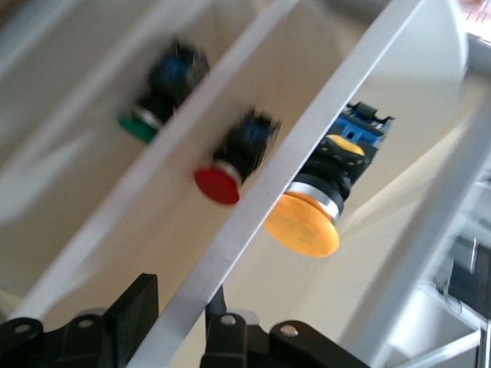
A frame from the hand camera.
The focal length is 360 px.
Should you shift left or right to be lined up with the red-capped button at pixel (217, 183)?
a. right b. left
a
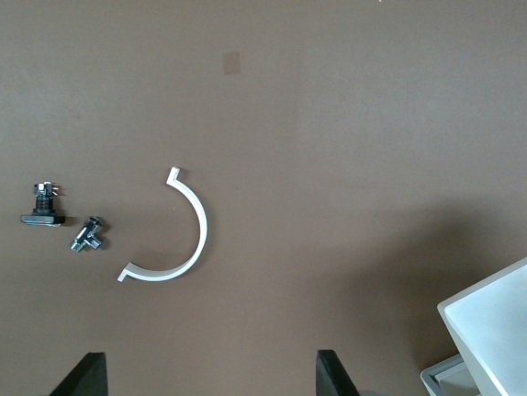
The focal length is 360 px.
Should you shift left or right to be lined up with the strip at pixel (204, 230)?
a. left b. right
a
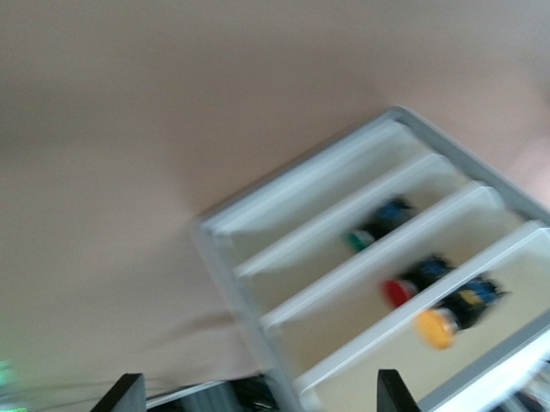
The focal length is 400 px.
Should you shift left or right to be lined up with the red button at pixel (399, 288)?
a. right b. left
a
